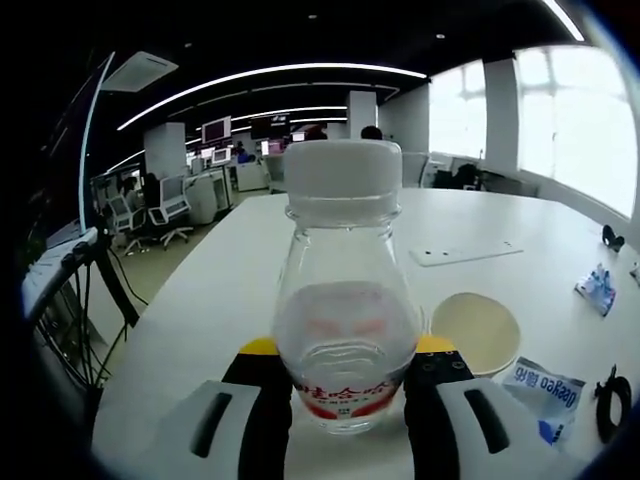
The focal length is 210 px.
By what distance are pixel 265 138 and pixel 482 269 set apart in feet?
10.706

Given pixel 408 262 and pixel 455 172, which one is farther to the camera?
pixel 455 172

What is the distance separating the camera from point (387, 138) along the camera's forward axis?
220.54 inches

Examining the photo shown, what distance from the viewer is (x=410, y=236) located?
42.2 centimetres

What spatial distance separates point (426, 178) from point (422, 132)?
7.369 feet

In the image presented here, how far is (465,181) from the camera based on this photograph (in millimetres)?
2109

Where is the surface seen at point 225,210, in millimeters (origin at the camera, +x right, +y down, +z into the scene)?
(-1884, -594, 3062)

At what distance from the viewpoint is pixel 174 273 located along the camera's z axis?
0.307 m

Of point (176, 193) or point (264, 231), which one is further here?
point (176, 193)

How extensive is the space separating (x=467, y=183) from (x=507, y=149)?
0.906 meters

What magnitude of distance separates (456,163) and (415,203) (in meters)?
2.384

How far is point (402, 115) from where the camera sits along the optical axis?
4555 mm

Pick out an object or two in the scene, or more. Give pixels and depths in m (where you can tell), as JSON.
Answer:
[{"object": "white screw cap", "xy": [343, 173], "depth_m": 0.051}, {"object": "white round table", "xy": [220, 290], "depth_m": 0.273}, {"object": "shallow cream-coloured round dish", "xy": [477, 330]}, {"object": "blue-and-white printed sachet", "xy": [545, 388]}]

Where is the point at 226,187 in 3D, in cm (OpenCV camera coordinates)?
(-186.4, -96.8, 300.0)

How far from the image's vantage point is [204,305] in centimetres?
24.0

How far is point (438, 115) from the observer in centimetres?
328.5

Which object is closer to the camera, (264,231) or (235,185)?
(264,231)

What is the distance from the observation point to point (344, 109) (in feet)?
16.870
